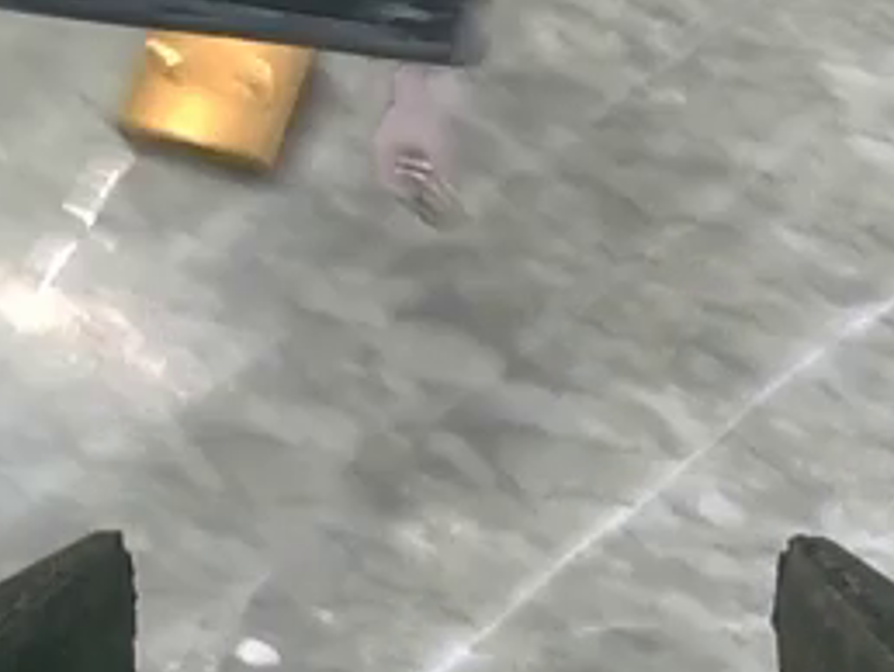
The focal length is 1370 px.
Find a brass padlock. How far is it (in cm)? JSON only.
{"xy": [213, 95], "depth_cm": 29.6}
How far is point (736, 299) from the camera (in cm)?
29.4
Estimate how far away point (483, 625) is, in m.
0.276
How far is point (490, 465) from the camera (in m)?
0.285
